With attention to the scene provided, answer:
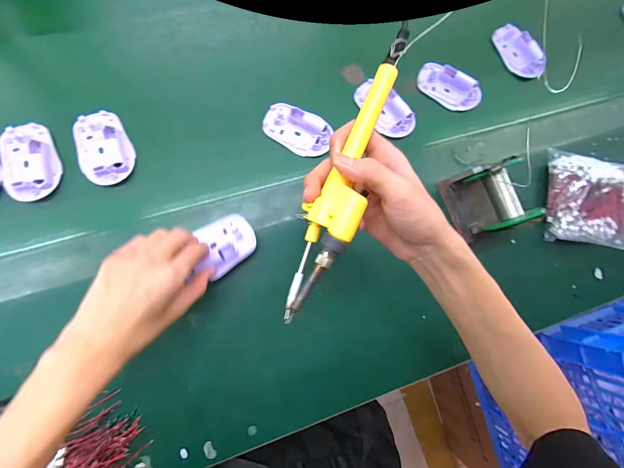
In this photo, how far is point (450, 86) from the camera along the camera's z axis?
1.453 feet

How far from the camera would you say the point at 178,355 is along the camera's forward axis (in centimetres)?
35.7

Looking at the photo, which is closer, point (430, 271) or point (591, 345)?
point (430, 271)

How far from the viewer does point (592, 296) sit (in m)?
0.428

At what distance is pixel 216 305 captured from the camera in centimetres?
36.8

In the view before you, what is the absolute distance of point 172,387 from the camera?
35.2 cm

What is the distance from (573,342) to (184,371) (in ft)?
1.827

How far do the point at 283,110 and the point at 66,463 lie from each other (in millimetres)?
478

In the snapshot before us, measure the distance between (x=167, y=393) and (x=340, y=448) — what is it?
0.763ft

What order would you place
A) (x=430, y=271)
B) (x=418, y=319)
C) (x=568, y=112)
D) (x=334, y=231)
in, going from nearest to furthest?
(x=334, y=231) → (x=430, y=271) → (x=418, y=319) → (x=568, y=112)

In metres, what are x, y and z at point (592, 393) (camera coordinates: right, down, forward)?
(0.418, 0.239, 0.442)

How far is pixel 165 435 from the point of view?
0.344 m

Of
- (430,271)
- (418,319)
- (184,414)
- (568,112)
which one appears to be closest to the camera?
(430,271)

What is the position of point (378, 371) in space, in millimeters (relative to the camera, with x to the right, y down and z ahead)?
(88, 182, 393)

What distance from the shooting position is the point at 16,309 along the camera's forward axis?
0.338 m

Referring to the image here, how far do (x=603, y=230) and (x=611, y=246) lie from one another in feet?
0.227

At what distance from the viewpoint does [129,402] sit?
340mm

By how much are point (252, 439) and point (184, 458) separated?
0.254 ft

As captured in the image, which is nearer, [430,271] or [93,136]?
[430,271]

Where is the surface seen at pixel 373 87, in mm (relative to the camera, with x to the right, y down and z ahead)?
(50, -118, 239)

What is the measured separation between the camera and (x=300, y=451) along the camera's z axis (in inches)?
15.14

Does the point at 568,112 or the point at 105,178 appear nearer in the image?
the point at 105,178

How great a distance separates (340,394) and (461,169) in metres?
0.354
